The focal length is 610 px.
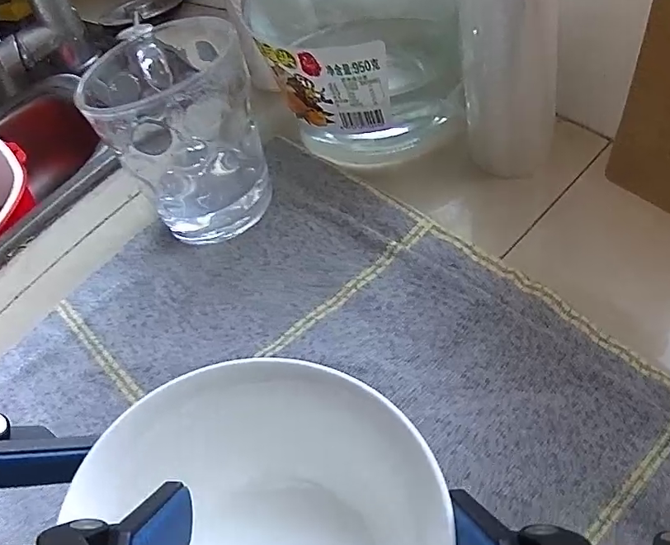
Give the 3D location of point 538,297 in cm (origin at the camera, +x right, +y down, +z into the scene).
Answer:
(8.6, 0.9, 25.2)

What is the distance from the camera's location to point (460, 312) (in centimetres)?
25.7

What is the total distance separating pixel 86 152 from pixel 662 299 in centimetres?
38.7

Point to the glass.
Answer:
(180, 138)

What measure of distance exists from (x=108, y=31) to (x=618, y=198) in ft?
1.56

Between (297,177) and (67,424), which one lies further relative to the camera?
(297,177)

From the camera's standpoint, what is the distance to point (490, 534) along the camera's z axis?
10.2 centimetres

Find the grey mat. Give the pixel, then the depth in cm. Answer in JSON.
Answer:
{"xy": [419, 319], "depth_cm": 25.9}

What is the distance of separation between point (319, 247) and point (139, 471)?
0.16m

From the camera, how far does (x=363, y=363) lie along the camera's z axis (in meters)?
0.25

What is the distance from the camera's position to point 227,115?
0.27m

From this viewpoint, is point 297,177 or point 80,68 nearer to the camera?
point 297,177

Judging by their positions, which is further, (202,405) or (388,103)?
(388,103)

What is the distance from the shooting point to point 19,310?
0.32m

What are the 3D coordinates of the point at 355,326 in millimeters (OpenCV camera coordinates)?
(9, 23, 263)

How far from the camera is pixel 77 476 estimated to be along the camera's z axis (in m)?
0.15

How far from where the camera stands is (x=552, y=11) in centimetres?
24.9

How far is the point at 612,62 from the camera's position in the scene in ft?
0.94

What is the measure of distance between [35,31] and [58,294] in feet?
1.03
